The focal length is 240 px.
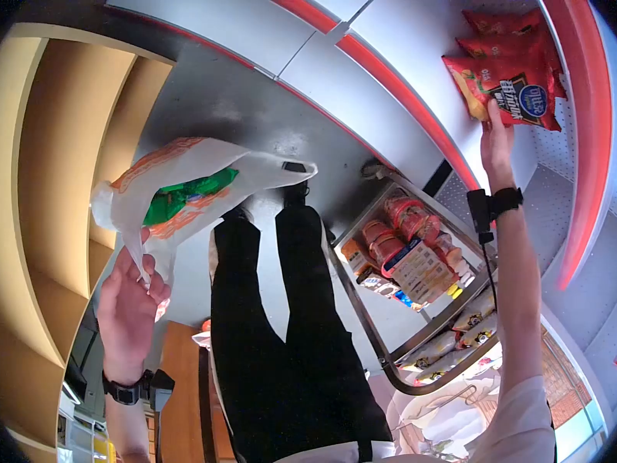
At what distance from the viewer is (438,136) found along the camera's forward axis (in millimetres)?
365

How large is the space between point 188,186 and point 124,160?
1.479 feet

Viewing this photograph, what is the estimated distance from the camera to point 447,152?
1.290ft

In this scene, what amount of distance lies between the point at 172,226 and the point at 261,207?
533 mm

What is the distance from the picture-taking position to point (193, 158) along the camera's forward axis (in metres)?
0.421

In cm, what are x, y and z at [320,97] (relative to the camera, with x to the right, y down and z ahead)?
(3.6, -40.0, 62.9)

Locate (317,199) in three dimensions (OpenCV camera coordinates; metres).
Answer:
(0.037, -0.134, 0.983)

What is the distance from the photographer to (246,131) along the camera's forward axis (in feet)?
2.601

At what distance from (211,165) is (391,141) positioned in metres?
0.590

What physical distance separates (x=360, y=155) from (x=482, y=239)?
29.10 inches

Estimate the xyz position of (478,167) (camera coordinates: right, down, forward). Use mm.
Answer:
(367, -138, 401)

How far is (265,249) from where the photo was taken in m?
0.812

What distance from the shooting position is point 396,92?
0.315 metres

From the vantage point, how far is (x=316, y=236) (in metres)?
0.819

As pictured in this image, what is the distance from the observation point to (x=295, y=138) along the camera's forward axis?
2.802ft

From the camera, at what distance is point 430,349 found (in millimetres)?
489
